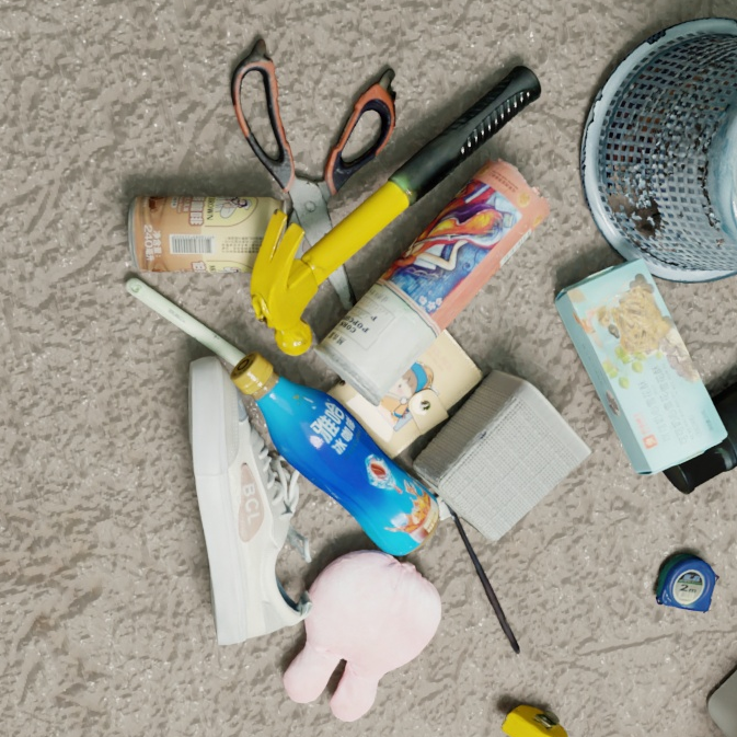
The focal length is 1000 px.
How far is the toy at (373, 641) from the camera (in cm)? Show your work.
Edges: (395, 557), (332, 714)
True size across the view ≈ 15.0 cm
Size in the image = sqrt((395 - 332)^2 + (714 - 557)^2) = 169 px
Distance = focal length * true size / size in the image = 1000 * 15.0 / 169 = 88.8 cm
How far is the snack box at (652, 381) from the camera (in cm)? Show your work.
Edges: (594, 273), (686, 461)
True size across the view ≈ 18.0 cm
Size in the image = sqrt((686 - 594)^2 + (461 - 273)^2) = 209 px
Distance = focal length * true size / size in the image = 1000 * 18.0 / 209 = 86.1 cm
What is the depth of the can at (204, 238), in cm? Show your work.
Edges: (131, 205), (281, 207)
True size across the view ≈ 11.5 cm
Size in the image = sqrt((281 - 131)^2 + (207 - 205)^2) = 150 px
Distance = focal length * true size / size in the image = 1000 * 11.5 / 150 = 76.7 cm
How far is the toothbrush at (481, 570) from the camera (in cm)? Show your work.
Edges: (449, 507), (518, 653)
True size across the view ≈ 14.8 cm
Size in the image = sqrt((518 - 449)^2 + (653 - 507)^2) = 161 px
Distance = focal length * true size / size in the image = 1000 * 14.8 / 161 = 91.9 cm
